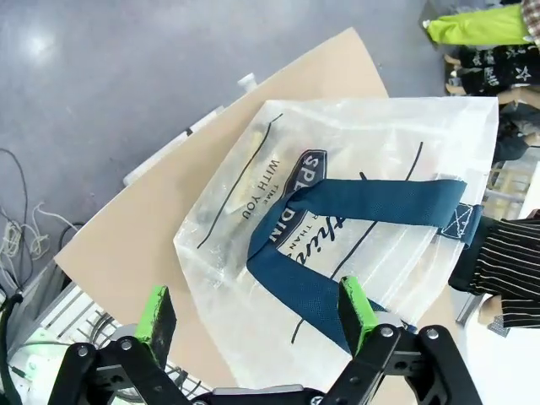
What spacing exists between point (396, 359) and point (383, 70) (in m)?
2.11

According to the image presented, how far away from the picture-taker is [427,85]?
2.08 metres

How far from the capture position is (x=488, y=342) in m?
1.30

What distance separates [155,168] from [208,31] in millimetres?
1203

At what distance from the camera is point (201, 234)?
14.09 inches

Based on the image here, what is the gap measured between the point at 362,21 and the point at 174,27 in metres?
1.21

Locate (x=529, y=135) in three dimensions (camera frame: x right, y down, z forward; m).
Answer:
(2.762, -0.891, 2.415)

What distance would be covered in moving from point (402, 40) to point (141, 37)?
179.2 cm

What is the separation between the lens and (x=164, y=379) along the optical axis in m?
0.08

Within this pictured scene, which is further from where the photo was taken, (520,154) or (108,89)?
(520,154)

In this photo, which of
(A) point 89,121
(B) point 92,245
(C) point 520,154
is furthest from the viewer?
(C) point 520,154

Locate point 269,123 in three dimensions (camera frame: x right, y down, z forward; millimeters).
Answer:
(-9, -124, 389)

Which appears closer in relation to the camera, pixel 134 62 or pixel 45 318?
pixel 45 318

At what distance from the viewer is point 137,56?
1.11m

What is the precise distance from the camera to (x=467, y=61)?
84.40 inches

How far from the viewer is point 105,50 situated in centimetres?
103.4

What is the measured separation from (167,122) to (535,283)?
1621mm

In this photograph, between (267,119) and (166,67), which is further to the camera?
(166,67)

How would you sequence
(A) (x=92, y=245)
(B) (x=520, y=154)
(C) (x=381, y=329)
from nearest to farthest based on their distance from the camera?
(C) (x=381, y=329) < (A) (x=92, y=245) < (B) (x=520, y=154)

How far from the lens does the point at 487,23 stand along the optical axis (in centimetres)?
153.8

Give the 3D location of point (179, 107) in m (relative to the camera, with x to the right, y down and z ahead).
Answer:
(-0.430, -0.487, 1.249)

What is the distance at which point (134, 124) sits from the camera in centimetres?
117.2

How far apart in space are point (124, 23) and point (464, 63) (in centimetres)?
272.4
